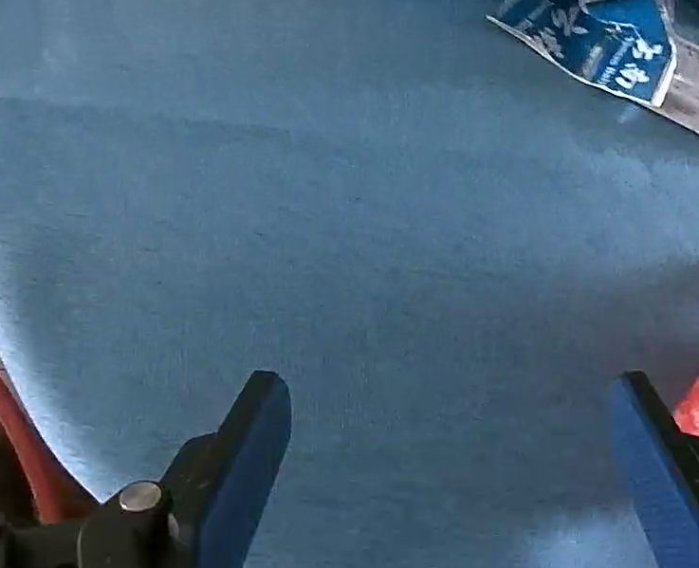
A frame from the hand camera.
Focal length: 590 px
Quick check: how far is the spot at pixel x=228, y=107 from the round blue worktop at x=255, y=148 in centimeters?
2.3 cm

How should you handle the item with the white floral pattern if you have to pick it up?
Grip it gently by an edge, since it looks thin and could crease or tear.

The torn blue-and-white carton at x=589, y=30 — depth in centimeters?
23.8 cm

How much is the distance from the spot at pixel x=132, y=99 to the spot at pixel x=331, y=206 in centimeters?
9.7 cm

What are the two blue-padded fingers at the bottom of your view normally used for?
They are normally used for gripping and holding objects between them.

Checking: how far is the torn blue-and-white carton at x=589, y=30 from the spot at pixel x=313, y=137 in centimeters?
14.1 cm

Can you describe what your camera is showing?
I see a mostly bare blue surface with my two gripper fingers at the bottom, a blue item with a white floral pattern at the top right, and bits of red at the left and right edges.

